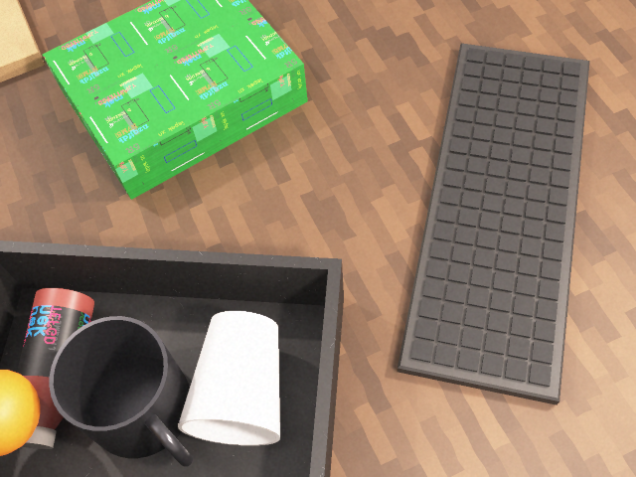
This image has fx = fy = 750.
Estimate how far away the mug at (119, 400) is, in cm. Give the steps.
Actual size ≈ 11.2 cm
Endpoints: (116, 316), (122, 456)
Size in the image = √((122 − 116)² + (456 − 316)²) = 140 px
Depth = focal length × actual size ÷ size in the image = 750 × 11.2 ÷ 140 = 60.0 cm
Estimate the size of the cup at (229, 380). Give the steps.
Actual size ≈ 10.8 cm
Endpoints: (229, 311), (229, 443)
Size in the image = 443 − 311 = 132 px
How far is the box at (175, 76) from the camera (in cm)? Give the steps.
Actual size ≈ 20.4 cm
Endpoints: (85, 127), (269, 25)
Size in the image = √((269 − 85)² + (127 − 25)²) = 210 px
Depth = focal length × actual size ÷ size in the image = 750 × 20.4 ÷ 210 = 72.9 cm
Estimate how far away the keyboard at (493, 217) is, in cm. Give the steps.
Actual size ≈ 12.9 cm
Endpoints: (429, 205), (573, 233)
Size in the image = √((573 − 429)² + (233 − 205)²) = 147 px
Depth = focal length × actual size ÷ size in the image = 750 × 12.9 ÷ 147 = 65.8 cm
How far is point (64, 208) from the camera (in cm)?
72.2
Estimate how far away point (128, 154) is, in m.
0.676
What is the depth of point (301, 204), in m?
0.710
